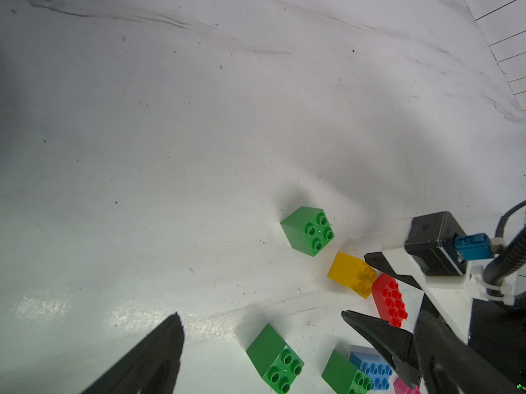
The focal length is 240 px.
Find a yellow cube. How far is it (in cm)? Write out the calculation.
Location: (351, 273)
Opposite edges: (346, 286), (361, 260)
Size in pixels = sqrt((361 - 346)^2 + (286 - 260)^2) = 30 px
True size ≈ 3.1 cm
Distance = focal length * true size / size in pixels = 240 * 3.1 / 30 = 24.8 cm
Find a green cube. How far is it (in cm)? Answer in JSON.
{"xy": [278, 364], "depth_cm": 20.7}
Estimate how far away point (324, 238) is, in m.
0.232
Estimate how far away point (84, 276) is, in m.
0.167
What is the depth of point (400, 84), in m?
0.354
